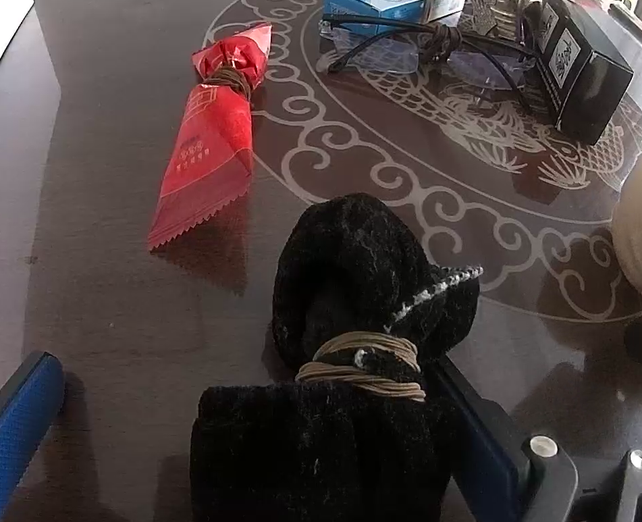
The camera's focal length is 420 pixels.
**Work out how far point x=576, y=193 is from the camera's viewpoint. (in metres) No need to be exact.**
Depth: 0.18 metres.

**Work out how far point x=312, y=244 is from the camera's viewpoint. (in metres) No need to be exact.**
Depth: 0.11 metres.

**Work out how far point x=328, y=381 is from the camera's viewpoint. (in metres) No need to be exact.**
Depth: 0.09 metres.

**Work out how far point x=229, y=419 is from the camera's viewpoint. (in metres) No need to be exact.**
Depth: 0.08 metres.

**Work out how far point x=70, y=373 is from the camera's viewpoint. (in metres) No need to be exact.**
Depth: 0.10 metres.

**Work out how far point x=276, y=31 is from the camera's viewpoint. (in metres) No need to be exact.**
Depth: 0.22 metres.

